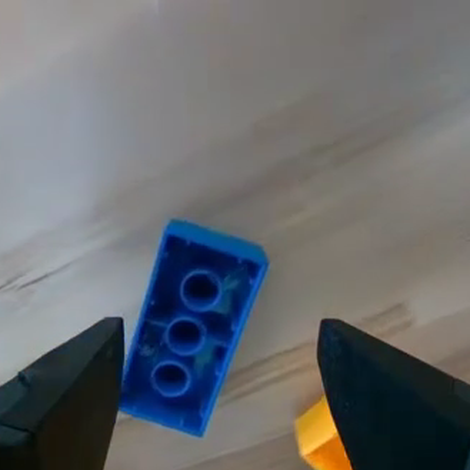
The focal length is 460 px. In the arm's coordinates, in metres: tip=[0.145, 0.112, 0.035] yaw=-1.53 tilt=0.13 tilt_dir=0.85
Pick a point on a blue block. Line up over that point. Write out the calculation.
Blue block: pixel (210, 265)
Spot straight below the gripper: (231, 291)
Gap right in the image ≈ -0.007 m
Gap up in the image ≈ 0.008 m
Image right, in the arm's axes = (cos(yaw), sin(yaw)) = (cos(-1.53), sin(-1.53)) = (0.041, -0.999)
Image up, in the arm's axes = (-sin(yaw), cos(yaw)) = (0.999, 0.041)
Move = gap right × image right + gap up × image up = -0.007 × (0.041, -0.999) + 0.008 × (0.999, 0.041) = (0.008, 0.007) m
Target = tip + move = (0.145, 0.112) + (0.008, 0.007) = (0.153, 0.119) m
Distance to move = √(0.008² + 0.007²) = 0.011 m
Lined up to begin with (within 0.02 m)? 0.011 < 0.02, so yes
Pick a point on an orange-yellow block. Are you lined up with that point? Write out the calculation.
Orange-yellow block: pixel (322, 449)
Spot straight below the gripper: (231, 291)
Gap right in the image ≈ 0.033 m
Gap up in the image ≈ -0.057 m
Image right, in the arm's axes = (cos(yaw), sin(yaw)) = (cos(-1.53), sin(-1.53)) = (0.041, -0.999)
Image up, in the arm's axes = (-sin(yaw), cos(yaw)) = (0.999, 0.041)
Move = gap right × image right + gap up × image up = 0.033 × (0.041, -0.999) + (-0.057) × (0.999, 0.041) = (-0.056, -0.035) m
Target = tip + move = (0.145, 0.112) + (-0.056, -0.035) = (0.089, 0.077) m
Distance to move = √((-0.056)² + (-0.035)²) = 0.066 m
Lined up (within 0.02 m)? 0.066 ≥ 0.02, so no
